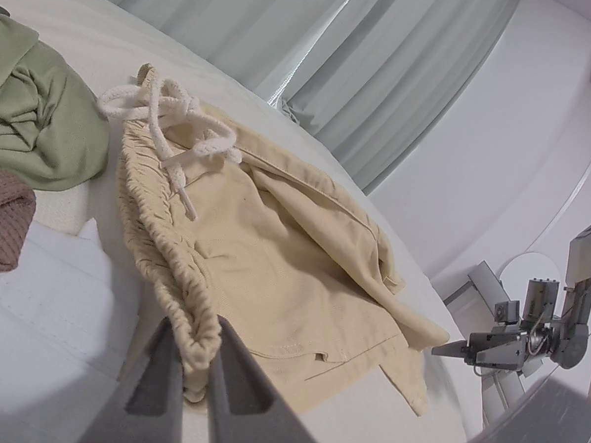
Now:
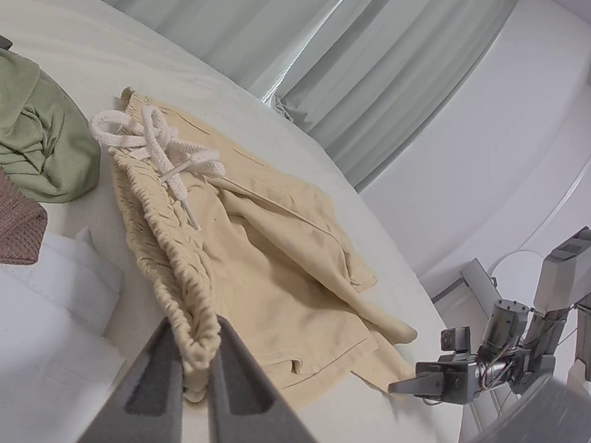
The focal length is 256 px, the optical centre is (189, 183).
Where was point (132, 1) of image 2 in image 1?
[136, 0]
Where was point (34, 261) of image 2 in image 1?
[13, 265]
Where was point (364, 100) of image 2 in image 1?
[371, 102]
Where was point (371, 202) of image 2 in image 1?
[380, 205]
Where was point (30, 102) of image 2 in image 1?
[23, 63]
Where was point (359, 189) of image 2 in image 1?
[367, 192]
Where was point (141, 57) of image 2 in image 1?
[148, 49]
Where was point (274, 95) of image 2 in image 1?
[280, 97]
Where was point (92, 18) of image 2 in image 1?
[96, 11]
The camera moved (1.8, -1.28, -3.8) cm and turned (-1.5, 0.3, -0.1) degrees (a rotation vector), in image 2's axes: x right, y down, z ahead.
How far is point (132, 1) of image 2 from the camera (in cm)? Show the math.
Match in image 1: (136, 0)
Lens distortion: too large to triangulate
Estimated depth ≈ 87.7 cm
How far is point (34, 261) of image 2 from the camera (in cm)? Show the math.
Match in image 1: (13, 265)
Lens distortion: too large to triangulate
Estimated depth ≈ 10.1 cm
